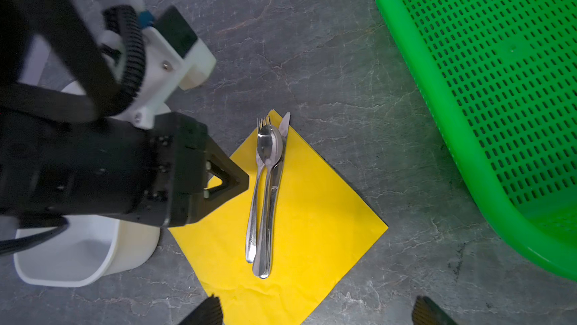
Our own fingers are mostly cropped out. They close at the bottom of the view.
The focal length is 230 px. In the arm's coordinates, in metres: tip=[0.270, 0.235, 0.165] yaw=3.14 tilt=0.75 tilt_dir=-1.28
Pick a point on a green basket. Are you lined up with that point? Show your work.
Green basket: pixel (447, 126)
Spot straight below the gripper: (351, 269)
Offset right in the image ≈ 0.077 m
Offset up in the image ≈ 0.094 m
Image right, in the arm's axes = (cos(yaw), sin(yaw)) = (cos(3.14), sin(3.14)) = (-1.000, 0.002)
Image up, in the arm's axes = (-sin(yaw), cos(yaw)) = (-0.002, -1.000)
Move = offset right × image right + offset up × image up = 0.077 × (-1.000, 0.002) + 0.094 × (-0.002, -1.000) = (-0.077, -0.094) m
New position = tip + move = (0.270, 0.235) + (-0.077, -0.094) = (0.193, 0.141) m
Distance to move = √((-0.077)² + (-0.094)²) = 0.122 m
Lined up (within 0.02 m)? 0.122 ≥ 0.02, so no
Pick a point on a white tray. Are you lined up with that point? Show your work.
White tray: pixel (131, 252)
Spot straight below the gripper: (351, 269)
Offset right in the image ≈ -0.248 m
Offset up in the image ≈ 0.016 m
Image right, in the arm's axes = (cos(yaw), sin(yaw)) = (cos(3.14), sin(3.14)) = (-1.000, 0.002)
Image up, in the arm's axes = (-sin(yaw), cos(yaw)) = (-0.002, -1.000)
Move = offset right × image right + offset up × image up = -0.248 × (-1.000, 0.002) + 0.016 × (-0.002, -1.000) = (0.248, -0.016) m
New position = tip + move = (0.270, 0.235) + (0.248, -0.016) = (0.518, 0.219) m
Distance to move = √(0.248² + (-0.016)²) = 0.249 m
Lined up (within 0.02 m)? 0.249 ≥ 0.02, so no
